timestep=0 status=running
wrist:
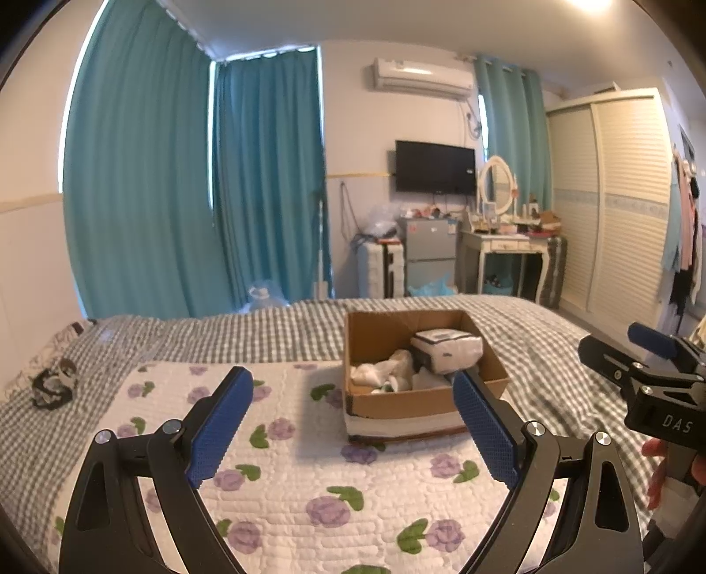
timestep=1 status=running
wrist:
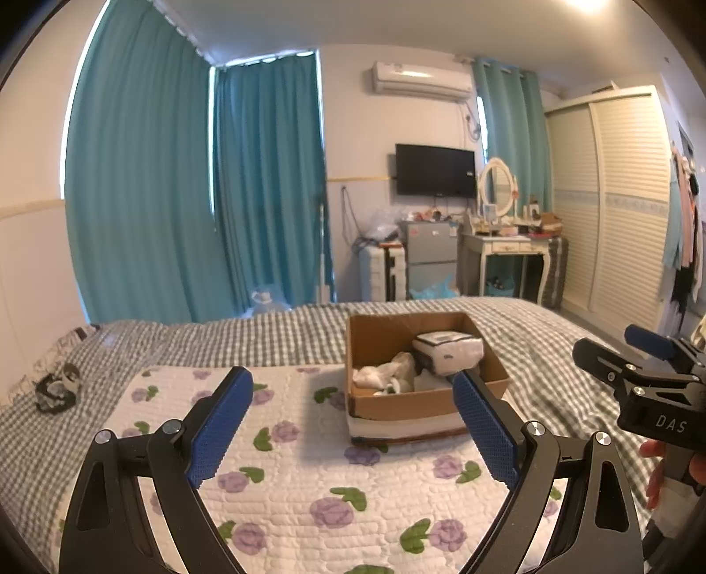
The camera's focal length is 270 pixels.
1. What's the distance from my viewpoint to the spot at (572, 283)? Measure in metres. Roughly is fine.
about 1.98m
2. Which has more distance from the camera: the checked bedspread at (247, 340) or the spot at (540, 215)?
the spot at (540, 215)
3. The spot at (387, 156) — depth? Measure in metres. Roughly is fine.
about 2.01m
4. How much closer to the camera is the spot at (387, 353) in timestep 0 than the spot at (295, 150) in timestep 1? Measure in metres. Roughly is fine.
1.51m
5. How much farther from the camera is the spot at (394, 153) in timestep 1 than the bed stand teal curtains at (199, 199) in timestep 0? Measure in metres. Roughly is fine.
0.33m
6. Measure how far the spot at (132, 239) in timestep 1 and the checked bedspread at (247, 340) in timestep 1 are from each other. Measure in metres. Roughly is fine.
about 0.95m
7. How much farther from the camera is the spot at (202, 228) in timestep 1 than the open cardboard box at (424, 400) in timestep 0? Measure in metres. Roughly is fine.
1.44m
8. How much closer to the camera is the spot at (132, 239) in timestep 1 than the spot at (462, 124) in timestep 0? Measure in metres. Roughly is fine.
0.95m
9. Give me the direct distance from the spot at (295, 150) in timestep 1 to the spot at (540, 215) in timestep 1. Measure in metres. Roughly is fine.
about 2.25m
